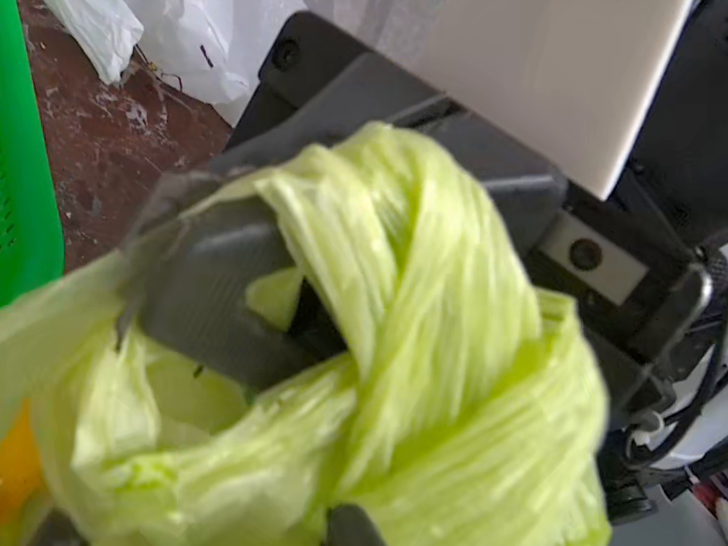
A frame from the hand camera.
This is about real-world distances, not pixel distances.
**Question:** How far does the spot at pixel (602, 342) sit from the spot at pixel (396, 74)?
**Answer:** About 6.4 cm.

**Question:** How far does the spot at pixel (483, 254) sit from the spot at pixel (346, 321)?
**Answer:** About 2.4 cm.

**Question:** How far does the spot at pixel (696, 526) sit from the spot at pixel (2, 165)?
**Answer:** About 81.4 cm.

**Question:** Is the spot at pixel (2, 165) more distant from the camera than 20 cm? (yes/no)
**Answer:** Yes.

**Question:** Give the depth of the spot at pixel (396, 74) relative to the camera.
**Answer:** It's 13.6 cm away.

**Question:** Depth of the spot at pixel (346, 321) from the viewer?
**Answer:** Its depth is about 9.9 cm.

